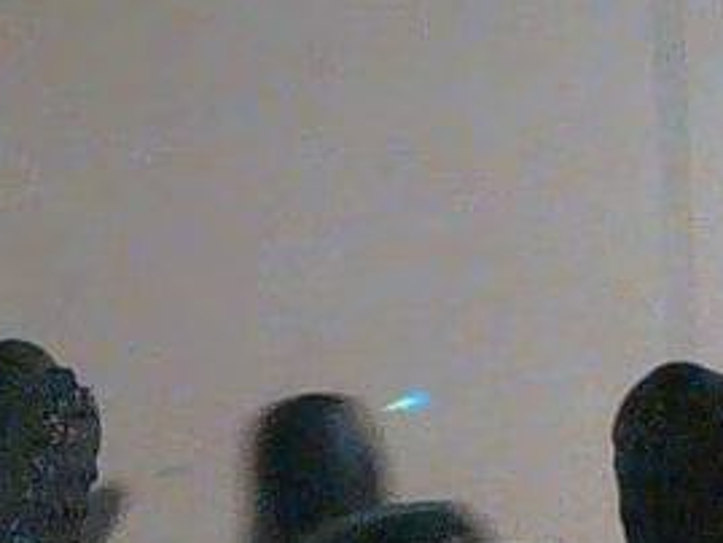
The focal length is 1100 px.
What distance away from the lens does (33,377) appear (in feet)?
0.295

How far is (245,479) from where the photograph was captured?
60.3cm

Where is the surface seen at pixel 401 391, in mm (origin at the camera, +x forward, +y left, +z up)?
(611, -22, -68)

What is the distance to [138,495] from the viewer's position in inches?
23.68

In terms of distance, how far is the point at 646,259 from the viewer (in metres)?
0.624

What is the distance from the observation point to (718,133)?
0.630 metres

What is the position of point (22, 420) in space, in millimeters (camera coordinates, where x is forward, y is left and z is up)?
(83, 27, -12)

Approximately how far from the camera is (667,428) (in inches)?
3.85

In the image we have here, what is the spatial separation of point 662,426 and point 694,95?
56.7 cm

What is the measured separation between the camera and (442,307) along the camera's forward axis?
24.26 inches

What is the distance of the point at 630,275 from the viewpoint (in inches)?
24.54

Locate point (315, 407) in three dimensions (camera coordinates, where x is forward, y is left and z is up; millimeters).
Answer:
(603, 26, -77)

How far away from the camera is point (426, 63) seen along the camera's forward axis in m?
0.625
